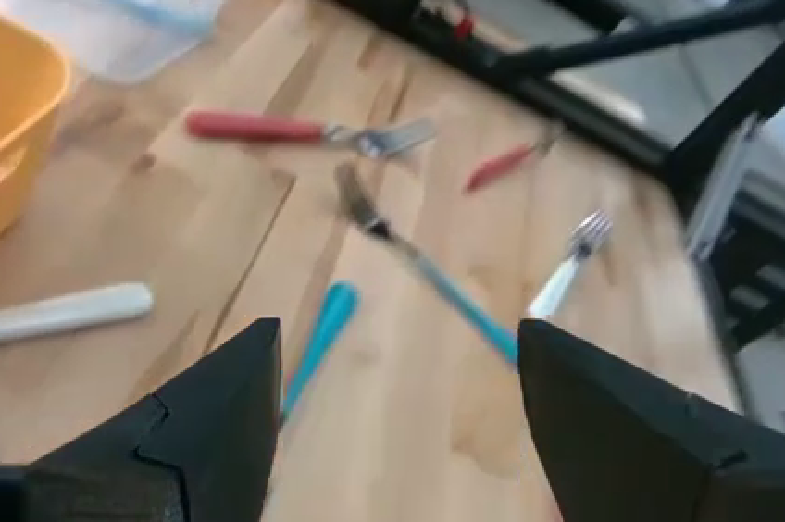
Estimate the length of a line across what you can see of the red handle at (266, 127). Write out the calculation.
Actual span ≈ 9.8 cm
Endpoints: (185, 123), (324, 130)
Apparent span = √((324 − 185)² + (130 − 123)²) = 139 px
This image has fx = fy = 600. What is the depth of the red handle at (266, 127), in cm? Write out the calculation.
Depth = focal length × actual span ÷ apparent span = 600 × 9.8 ÷ 139 = 42.3 cm
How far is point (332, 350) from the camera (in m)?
0.316
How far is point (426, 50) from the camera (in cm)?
60.8
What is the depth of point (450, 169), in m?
0.484
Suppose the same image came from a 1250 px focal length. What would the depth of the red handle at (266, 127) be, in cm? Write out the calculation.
Depth = focal length × actual span ÷ apparent span = 1250 × 9.8 ÷ 139 = 88.1 cm
